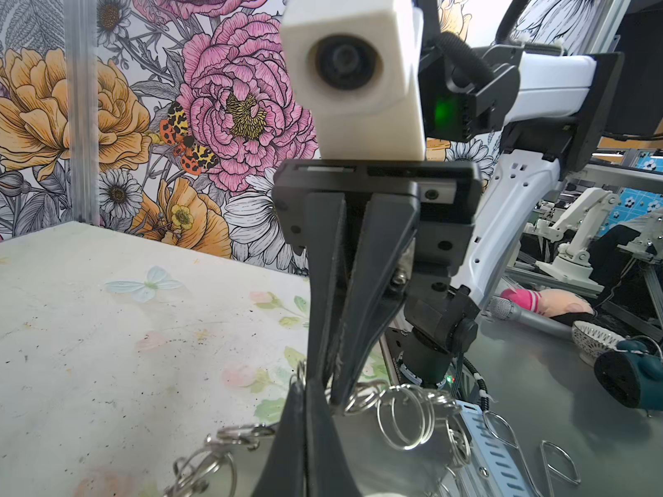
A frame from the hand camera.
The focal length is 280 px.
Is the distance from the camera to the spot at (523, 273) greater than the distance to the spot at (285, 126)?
yes
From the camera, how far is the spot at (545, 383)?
~53.0 centimetres
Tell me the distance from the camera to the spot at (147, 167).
~63.8 centimetres
